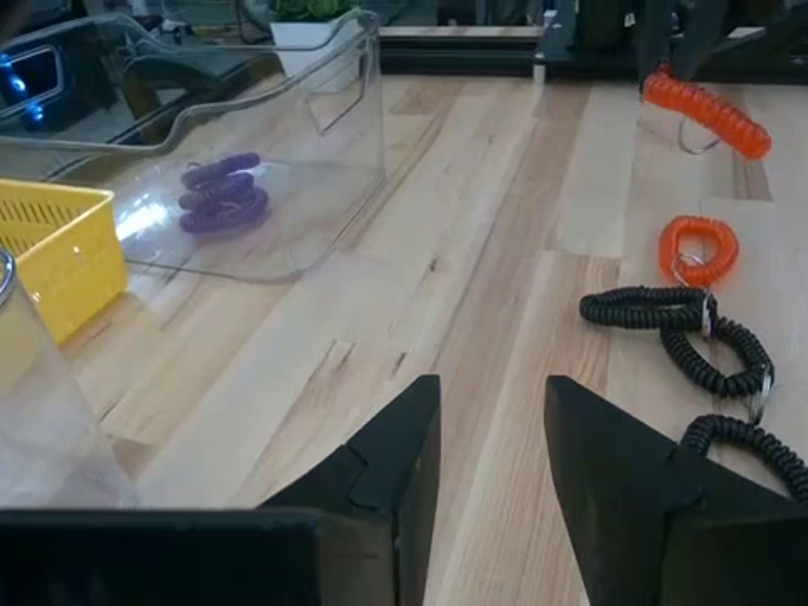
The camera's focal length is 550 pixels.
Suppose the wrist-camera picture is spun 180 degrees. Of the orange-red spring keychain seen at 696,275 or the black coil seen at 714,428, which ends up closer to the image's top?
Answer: the black coil
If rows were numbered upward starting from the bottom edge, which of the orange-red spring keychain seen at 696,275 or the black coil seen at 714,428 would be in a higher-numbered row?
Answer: the orange-red spring keychain
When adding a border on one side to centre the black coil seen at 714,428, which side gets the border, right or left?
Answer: right
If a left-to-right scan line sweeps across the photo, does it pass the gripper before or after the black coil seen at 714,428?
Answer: before
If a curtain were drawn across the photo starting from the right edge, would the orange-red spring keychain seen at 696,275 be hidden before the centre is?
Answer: yes
